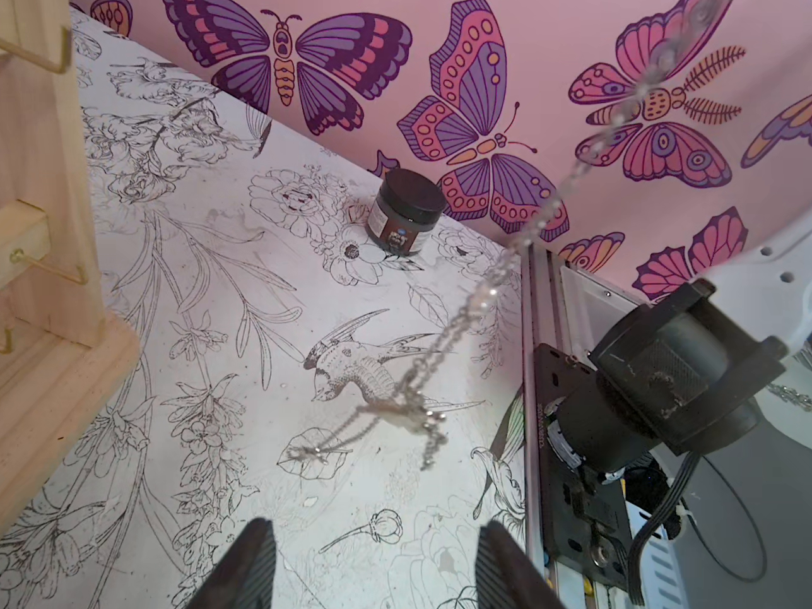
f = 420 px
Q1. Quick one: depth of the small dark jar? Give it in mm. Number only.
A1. 418

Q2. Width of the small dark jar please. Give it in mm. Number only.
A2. 64

